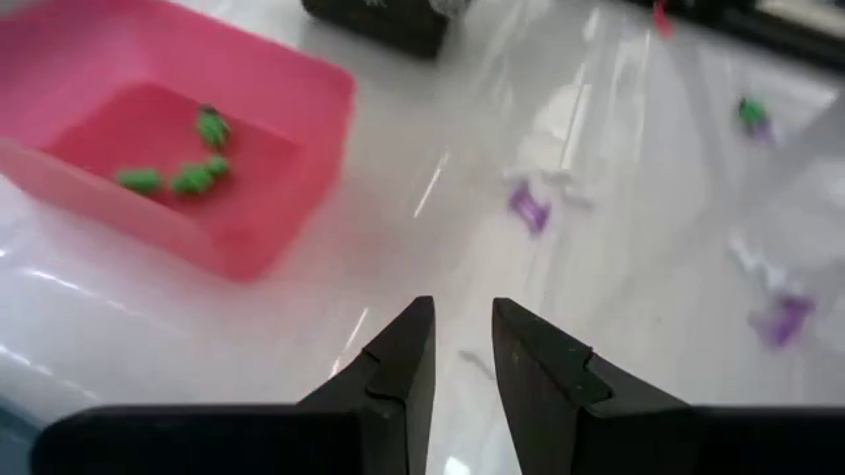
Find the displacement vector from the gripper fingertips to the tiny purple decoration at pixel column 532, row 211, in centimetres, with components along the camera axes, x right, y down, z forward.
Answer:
(6.4, -4.0, 18.8)
